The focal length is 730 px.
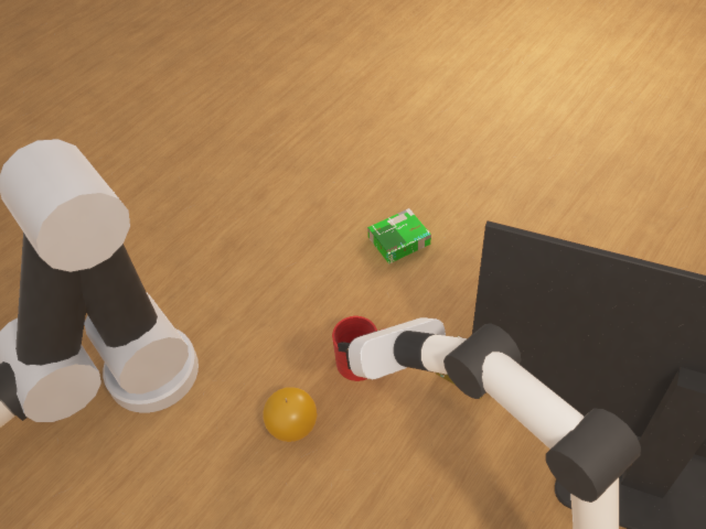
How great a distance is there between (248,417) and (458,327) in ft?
1.186

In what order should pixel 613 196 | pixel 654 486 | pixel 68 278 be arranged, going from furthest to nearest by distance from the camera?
pixel 613 196 → pixel 654 486 → pixel 68 278

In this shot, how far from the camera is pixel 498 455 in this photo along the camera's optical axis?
41.16 inches

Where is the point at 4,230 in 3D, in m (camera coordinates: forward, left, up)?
(1.384, 0.658, 0.064)

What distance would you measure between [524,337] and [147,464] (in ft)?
1.897

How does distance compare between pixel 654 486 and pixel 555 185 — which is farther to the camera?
pixel 555 185

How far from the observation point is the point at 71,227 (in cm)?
81.5

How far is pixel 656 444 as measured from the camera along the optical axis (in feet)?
2.923

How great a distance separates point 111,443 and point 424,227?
2.035ft

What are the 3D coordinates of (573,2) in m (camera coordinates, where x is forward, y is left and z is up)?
(1.751, -0.527, 0.627)

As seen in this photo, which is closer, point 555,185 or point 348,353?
point 348,353

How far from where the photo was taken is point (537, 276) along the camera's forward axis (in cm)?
78.5

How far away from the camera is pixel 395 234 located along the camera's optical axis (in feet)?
4.209

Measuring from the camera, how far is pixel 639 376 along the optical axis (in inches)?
33.36

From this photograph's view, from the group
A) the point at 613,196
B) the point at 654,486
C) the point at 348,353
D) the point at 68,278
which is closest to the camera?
the point at 348,353

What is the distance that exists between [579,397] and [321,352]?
418mm

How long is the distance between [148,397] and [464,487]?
48.3 cm

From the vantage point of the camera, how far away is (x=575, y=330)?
82.9 cm

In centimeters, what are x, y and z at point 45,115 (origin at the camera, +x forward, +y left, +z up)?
(159.7, 67.1, 32.6)

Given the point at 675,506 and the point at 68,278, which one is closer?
the point at 68,278

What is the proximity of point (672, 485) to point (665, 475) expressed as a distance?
73 mm

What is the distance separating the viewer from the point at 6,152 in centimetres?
152.6

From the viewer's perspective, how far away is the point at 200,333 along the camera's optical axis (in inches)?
47.61
